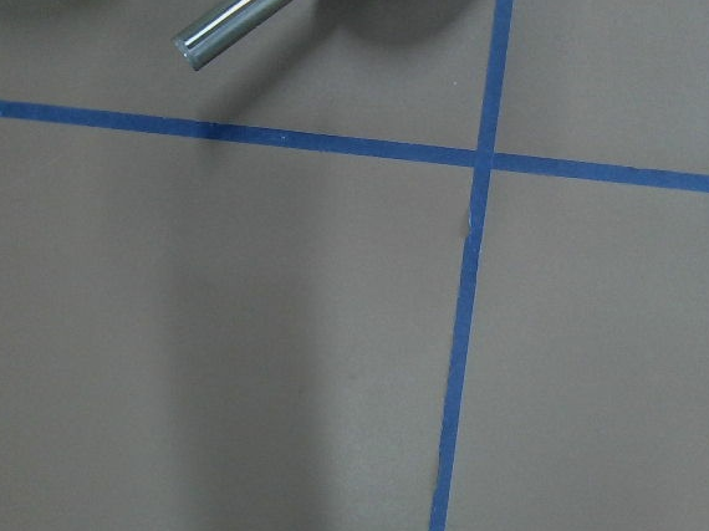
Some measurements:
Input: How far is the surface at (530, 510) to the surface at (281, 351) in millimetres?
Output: 183 millimeters
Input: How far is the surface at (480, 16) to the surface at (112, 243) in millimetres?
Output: 254 millimeters
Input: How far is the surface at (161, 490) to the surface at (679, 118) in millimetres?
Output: 385 millimeters
